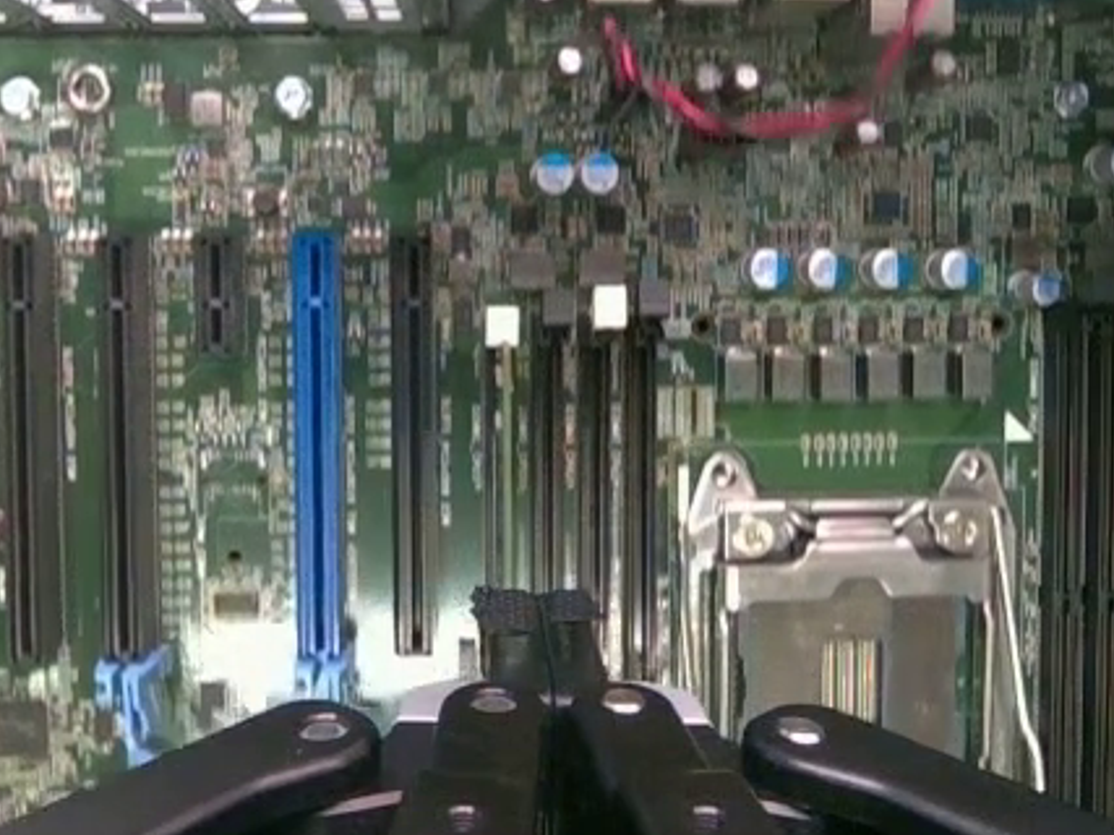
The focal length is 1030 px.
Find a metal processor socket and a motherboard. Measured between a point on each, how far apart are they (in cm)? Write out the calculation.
Metal processor socket: at (870, 609), depth ≈ 22.6 cm
Motherboard: at (238, 353), depth ≈ 22.3 cm
Difference across the image ≈ 15.0 cm
Depth difference = 22.6 - 22.3 = 0.3 cm
Total distance = sqrt(difference across the image^2 + depth difference^2) = sqrt(15.0^2 + 0.3^2) = 15.0 cm
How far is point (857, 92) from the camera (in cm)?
22.6
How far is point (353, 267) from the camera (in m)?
0.224
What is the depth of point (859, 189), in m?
0.227
